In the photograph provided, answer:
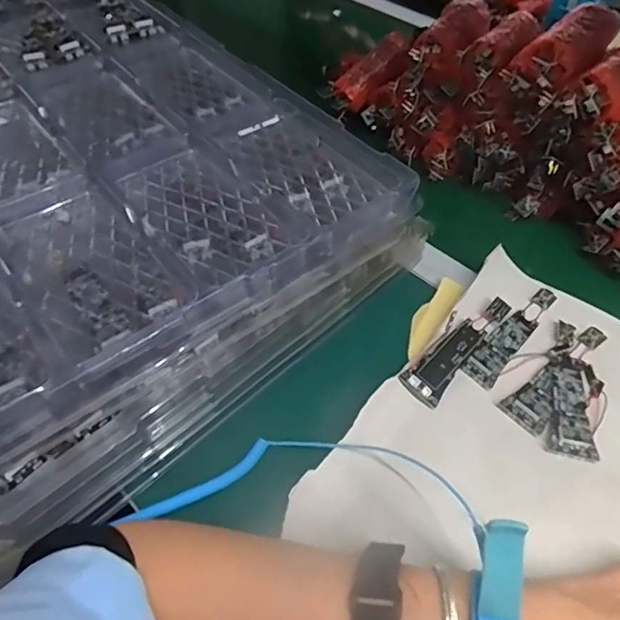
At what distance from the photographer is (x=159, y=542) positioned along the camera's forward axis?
0.305m

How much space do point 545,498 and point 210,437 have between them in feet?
0.783

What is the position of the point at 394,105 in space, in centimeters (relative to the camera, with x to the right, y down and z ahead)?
(9.9, -23.7, 59.7)

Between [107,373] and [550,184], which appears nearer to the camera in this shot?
[107,373]

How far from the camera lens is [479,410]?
1.328 feet

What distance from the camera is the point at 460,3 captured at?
554 millimetres

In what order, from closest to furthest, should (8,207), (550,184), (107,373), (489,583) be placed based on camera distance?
1. (489,583)
2. (107,373)
3. (8,207)
4. (550,184)

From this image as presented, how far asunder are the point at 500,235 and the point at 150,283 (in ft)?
1.213

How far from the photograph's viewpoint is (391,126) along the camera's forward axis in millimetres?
617

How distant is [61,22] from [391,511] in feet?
2.094

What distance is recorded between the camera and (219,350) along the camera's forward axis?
37.9 centimetres

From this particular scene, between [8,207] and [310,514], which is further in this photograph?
[8,207]

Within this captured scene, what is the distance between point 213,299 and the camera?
35.3cm

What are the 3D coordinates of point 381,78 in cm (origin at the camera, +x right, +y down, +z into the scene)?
(8.7, -28.2, 62.5)

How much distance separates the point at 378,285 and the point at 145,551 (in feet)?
0.891

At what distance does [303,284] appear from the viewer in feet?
1.314

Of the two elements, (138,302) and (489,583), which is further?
(138,302)

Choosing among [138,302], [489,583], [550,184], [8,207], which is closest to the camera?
[489,583]

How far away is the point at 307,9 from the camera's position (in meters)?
0.986

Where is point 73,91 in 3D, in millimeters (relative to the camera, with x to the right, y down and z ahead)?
(-244, -227, 543)

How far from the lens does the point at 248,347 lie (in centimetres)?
38.9

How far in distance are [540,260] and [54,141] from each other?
19.14 inches

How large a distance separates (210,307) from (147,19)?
0.450m
